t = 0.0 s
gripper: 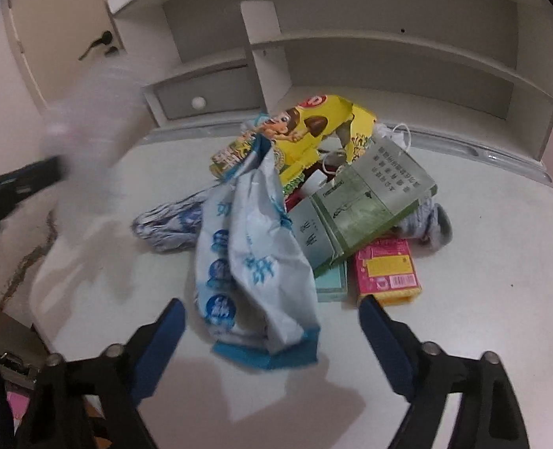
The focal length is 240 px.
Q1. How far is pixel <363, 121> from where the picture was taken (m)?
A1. About 0.189 m from the camera.

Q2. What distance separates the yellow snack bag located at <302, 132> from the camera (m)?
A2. I'd estimate 0.209 m.

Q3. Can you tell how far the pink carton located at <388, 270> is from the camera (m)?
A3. About 0.149 m.

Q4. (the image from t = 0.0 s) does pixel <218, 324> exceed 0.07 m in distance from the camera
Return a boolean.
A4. true

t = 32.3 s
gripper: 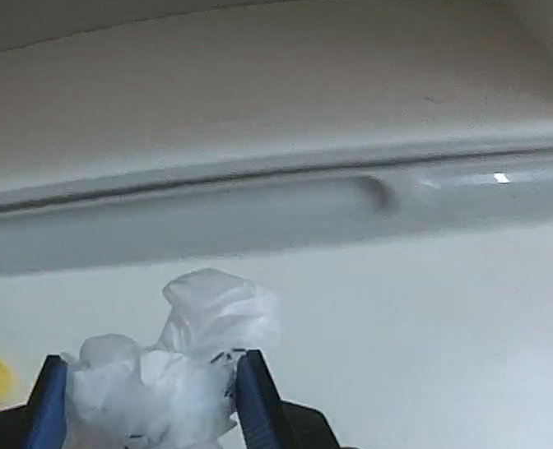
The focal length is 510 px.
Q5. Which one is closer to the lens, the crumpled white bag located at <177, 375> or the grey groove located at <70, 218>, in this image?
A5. The crumpled white bag, I think.

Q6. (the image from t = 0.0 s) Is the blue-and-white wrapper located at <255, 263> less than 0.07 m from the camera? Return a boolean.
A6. false

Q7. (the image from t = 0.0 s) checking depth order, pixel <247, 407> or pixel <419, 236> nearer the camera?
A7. Pretty sure it's pixel <247, 407>.

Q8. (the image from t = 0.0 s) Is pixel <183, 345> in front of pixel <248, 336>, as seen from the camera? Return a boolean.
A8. false

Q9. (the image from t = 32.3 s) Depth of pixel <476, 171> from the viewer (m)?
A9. About 0.239 m.

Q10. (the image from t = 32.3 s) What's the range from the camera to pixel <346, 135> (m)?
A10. Somewhere near 0.255 m.

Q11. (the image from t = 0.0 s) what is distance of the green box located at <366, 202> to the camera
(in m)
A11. The green box located at <366, 202> sits about 0.150 m away.

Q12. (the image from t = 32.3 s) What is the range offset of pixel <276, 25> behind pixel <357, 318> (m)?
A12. by 0.133 m

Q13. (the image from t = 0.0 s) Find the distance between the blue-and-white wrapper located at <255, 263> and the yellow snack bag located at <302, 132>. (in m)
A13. It's about 0.136 m.

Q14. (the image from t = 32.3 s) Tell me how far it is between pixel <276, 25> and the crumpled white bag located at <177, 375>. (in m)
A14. Just about 0.281 m.

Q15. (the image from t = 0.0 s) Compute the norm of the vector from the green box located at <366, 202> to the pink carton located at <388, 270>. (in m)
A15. 0.048 m

